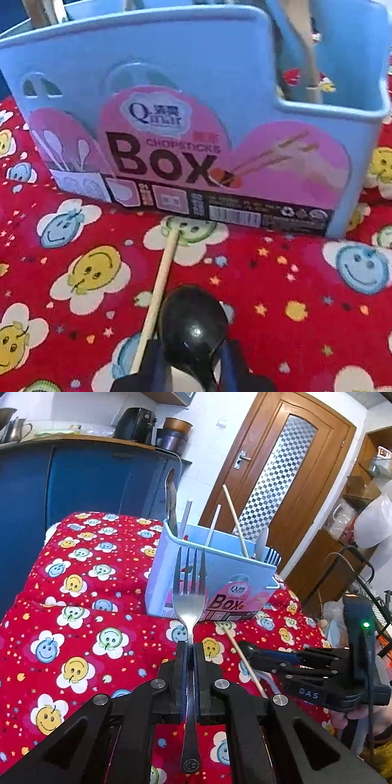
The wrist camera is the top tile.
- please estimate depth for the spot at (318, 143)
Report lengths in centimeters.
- The spot at (318, 143) sits about 12.4 centimeters away.
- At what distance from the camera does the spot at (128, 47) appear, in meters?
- Maybe 0.116 meters.
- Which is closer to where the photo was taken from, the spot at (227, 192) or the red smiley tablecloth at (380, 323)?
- Closer: the red smiley tablecloth at (380, 323)
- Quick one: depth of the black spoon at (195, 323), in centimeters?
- About 11.7 centimeters from the camera.
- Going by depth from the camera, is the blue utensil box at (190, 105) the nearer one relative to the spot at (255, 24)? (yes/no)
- No.
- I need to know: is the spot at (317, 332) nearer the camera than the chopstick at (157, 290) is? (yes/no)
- Yes.
